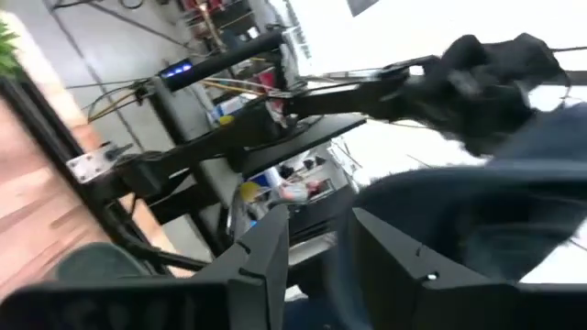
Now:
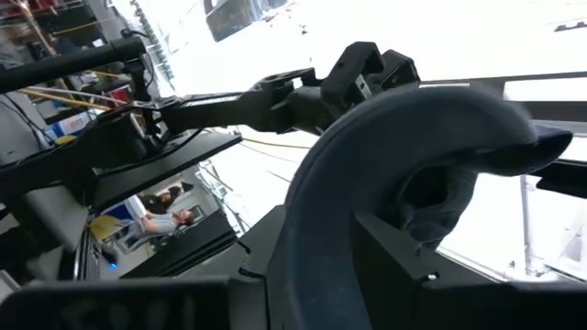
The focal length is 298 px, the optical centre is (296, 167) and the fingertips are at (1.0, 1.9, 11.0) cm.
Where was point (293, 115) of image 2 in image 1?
[404, 105]
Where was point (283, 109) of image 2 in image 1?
[395, 100]
